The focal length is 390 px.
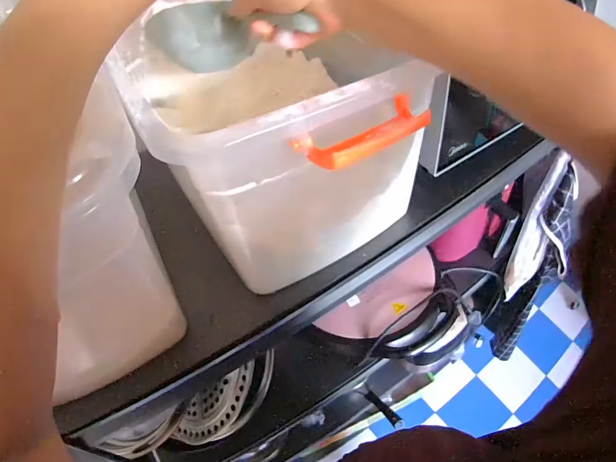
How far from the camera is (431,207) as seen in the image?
0.45 m

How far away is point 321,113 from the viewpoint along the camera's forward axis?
9.29 inches

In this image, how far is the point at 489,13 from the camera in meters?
0.17

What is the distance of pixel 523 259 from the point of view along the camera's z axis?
0.78 meters

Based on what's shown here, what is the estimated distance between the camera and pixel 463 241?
764 mm

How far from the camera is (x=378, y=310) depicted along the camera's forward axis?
662 mm

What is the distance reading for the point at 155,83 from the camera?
531 mm

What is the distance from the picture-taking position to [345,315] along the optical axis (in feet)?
2.16
